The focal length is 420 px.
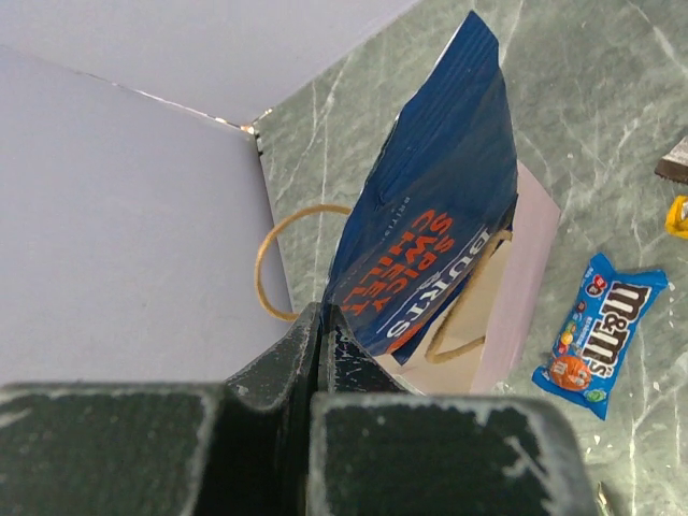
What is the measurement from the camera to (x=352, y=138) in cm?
53.6

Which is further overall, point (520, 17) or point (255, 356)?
point (255, 356)

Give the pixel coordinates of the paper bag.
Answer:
(529,282)

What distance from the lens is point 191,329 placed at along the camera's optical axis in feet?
1.567

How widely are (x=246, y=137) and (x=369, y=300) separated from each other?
0.577m

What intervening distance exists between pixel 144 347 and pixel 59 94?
288mm

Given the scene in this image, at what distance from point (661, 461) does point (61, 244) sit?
56.0cm

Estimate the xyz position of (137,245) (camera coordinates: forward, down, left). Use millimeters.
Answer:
(460, -17, 226)

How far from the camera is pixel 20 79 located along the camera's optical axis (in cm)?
42.1

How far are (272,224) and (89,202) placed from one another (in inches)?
10.39

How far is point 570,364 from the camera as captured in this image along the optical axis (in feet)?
1.175

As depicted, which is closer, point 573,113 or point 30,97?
point 573,113

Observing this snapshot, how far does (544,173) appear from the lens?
0.401 metres

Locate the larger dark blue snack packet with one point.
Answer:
[430,205]

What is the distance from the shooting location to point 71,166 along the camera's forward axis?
431 mm

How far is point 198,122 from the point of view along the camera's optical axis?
0.598 metres

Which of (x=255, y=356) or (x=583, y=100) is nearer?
(x=583, y=100)

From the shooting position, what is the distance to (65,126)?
1.443 ft

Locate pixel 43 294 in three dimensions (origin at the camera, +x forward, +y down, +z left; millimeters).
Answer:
(372, 30, 267)
